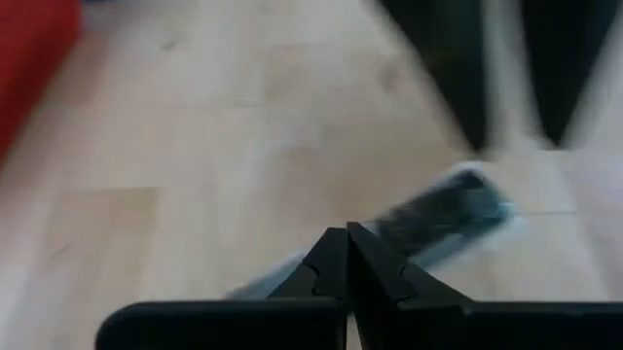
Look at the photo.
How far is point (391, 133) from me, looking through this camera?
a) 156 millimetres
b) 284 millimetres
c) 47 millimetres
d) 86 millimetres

a) 156 millimetres

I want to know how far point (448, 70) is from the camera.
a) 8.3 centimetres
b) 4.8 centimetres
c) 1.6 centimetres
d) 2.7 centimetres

a) 8.3 centimetres

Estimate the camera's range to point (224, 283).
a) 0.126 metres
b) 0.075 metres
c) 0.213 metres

a) 0.126 metres

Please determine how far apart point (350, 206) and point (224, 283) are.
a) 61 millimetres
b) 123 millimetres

a) 61 millimetres

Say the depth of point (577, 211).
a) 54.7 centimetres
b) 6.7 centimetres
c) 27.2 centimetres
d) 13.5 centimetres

d) 13.5 centimetres

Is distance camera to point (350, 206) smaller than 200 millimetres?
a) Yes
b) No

a) Yes

